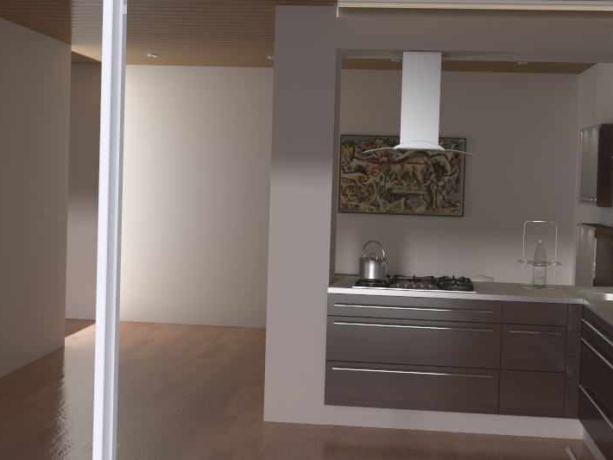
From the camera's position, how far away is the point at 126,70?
26.5 ft

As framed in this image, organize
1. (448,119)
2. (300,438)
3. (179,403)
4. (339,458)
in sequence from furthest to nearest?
(448,119)
(179,403)
(300,438)
(339,458)

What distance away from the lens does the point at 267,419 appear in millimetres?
5080

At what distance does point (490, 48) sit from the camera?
4716mm

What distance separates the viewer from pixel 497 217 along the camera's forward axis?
25.1 ft

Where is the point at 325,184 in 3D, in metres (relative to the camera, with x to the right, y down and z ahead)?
(0.12, -0.29, 4.92)

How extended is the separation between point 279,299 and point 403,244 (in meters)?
3.04

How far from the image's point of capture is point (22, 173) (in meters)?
6.17

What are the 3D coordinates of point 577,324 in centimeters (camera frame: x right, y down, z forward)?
(168, 59, 469)

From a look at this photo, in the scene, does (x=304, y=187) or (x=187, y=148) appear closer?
(x=304, y=187)

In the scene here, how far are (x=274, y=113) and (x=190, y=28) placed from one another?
1.39m

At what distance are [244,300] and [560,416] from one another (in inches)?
159

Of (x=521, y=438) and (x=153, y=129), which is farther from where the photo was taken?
(x=153, y=129)

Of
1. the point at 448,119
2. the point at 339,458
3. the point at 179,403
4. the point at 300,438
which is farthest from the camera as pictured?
the point at 448,119

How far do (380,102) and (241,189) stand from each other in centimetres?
170

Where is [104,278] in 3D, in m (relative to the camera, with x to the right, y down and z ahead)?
(-0.40, 0.10, 1.56)

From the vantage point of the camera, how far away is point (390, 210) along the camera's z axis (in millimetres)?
7782

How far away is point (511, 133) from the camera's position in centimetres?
758

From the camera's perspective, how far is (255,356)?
6841mm

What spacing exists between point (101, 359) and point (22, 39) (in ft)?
16.8

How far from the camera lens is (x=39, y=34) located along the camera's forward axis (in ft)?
20.7

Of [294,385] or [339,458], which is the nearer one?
[339,458]

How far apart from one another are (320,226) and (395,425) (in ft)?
4.50
